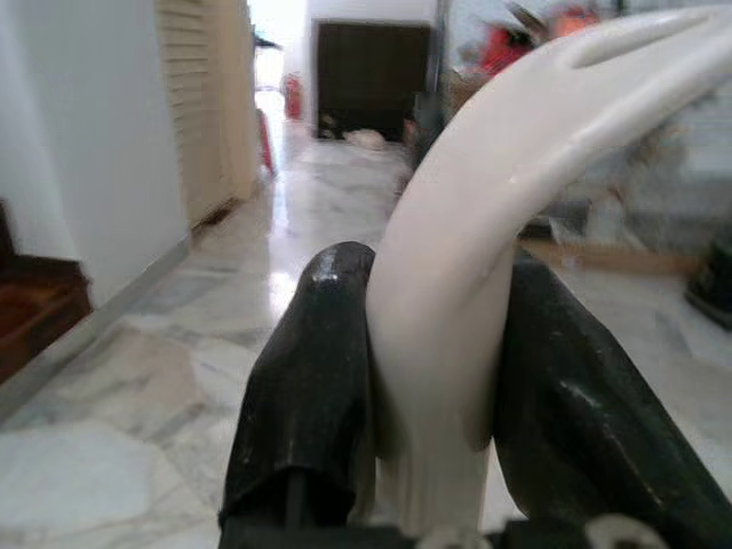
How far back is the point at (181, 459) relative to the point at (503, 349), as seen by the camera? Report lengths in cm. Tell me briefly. My estimate is 93.0 centimetres.
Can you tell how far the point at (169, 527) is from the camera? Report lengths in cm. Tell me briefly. It's 86.6 centimetres away.
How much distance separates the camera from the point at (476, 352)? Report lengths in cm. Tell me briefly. Approximately 6.2 centimetres.
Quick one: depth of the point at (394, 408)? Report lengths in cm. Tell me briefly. Maybe 6.7 centimetres.
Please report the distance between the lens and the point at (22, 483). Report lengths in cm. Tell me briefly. Looks like 93.5 centimetres.
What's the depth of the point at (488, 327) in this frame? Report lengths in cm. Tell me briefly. Approximately 6.1 centimetres.
